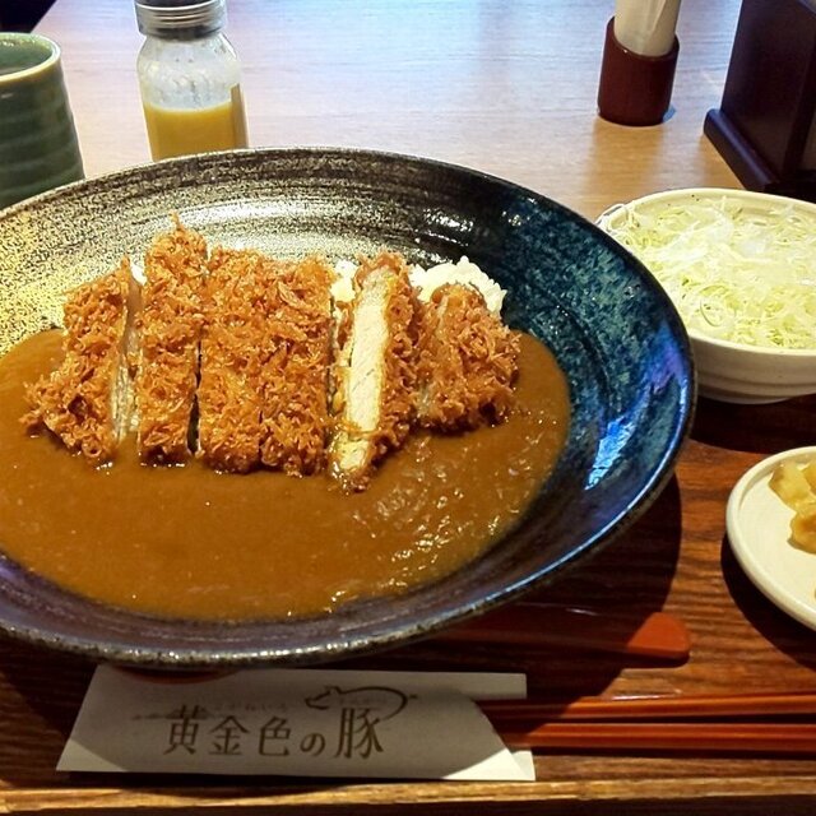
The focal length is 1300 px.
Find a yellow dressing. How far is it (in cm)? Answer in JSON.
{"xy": [196, 128], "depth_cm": 60.3}
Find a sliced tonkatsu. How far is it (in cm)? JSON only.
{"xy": [272, 360], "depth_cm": 47.9}
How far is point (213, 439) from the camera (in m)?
0.462
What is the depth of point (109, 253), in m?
0.538
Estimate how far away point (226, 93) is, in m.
0.606
